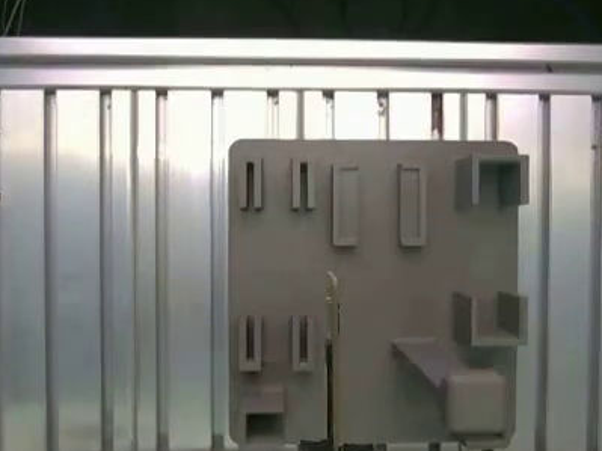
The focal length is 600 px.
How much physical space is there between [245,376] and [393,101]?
0.735 feet

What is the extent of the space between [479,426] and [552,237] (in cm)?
20.0

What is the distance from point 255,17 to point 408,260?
949 mm

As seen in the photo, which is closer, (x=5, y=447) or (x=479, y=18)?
(x=5, y=447)

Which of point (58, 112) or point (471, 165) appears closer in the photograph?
point (471, 165)

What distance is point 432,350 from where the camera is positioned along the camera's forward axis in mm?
393

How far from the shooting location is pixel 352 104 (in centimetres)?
43.5

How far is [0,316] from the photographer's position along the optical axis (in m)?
0.424

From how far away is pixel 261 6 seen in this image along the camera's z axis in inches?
48.92

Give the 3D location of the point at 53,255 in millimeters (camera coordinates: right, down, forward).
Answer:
(-177, 22, 425)

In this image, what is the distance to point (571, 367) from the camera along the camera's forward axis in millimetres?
439

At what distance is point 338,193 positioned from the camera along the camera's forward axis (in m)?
0.415

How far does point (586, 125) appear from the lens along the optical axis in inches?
17.38

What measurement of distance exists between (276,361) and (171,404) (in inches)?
3.29

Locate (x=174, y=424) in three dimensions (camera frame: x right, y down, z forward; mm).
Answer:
(-92, 144, 428)

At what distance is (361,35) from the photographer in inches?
49.50

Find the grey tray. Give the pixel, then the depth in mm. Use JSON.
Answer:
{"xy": [376, 306], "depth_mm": 426}

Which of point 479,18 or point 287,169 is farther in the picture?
point 479,18
